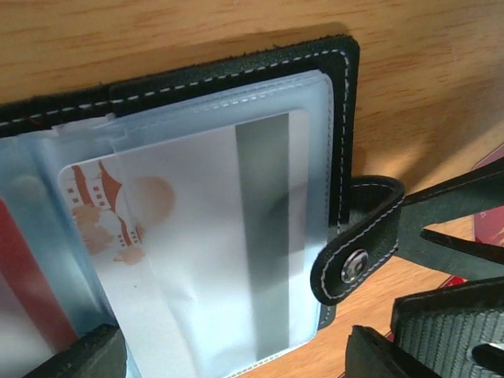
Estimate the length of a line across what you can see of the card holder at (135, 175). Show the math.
Physical span ~ 9.2 cm
Edge pixels: (32, 271), (401, 191)
Span in the image = sqrt((401 - 32)**2 + (271 - 191)**2) = 378 px
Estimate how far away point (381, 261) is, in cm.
10.0
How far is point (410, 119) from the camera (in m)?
0.106
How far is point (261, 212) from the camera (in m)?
0.090
